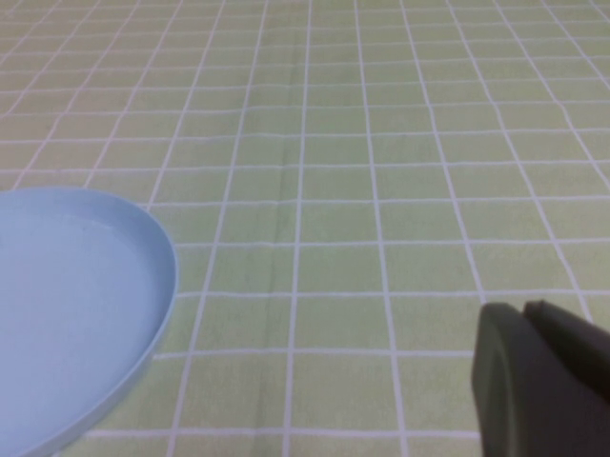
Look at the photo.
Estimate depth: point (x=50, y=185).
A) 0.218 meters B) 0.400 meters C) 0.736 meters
B
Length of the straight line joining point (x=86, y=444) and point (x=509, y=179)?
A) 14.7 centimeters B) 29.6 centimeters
B
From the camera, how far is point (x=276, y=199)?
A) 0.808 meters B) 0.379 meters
B
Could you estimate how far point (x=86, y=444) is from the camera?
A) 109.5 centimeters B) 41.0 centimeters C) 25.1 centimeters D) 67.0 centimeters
C
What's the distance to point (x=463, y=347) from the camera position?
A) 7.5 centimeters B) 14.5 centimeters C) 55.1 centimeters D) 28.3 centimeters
D
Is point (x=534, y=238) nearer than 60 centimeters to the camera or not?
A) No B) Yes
B
